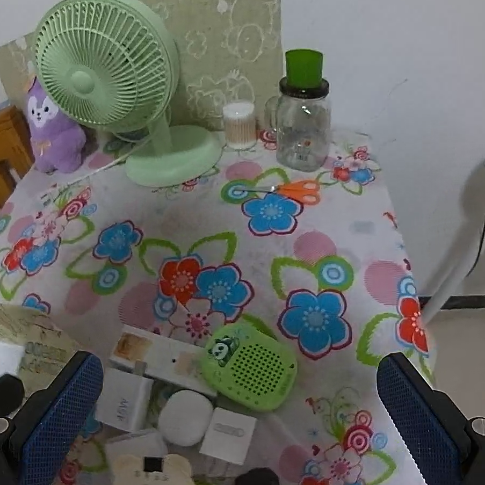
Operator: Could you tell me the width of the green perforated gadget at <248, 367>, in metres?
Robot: Something like 0.091 metres.
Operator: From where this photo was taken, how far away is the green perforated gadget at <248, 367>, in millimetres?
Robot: Roughly 305 millimetres.
